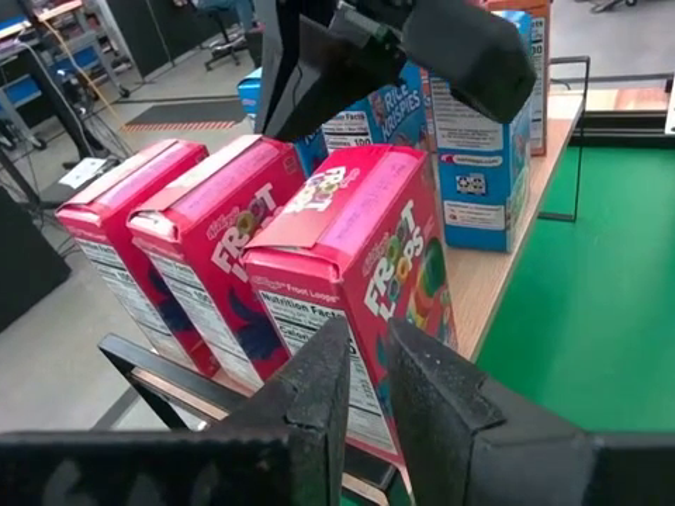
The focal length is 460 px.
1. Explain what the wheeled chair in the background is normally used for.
It is normally used for sitting on while working.
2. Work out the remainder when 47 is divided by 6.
The remainder is 5
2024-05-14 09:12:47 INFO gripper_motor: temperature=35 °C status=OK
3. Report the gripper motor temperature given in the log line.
The gripper motor temperature is 35 °C.
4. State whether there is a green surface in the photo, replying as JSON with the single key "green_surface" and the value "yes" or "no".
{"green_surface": "yes"}
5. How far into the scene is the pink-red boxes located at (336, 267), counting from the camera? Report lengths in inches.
5.3
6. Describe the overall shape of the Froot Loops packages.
Rectangular boxes
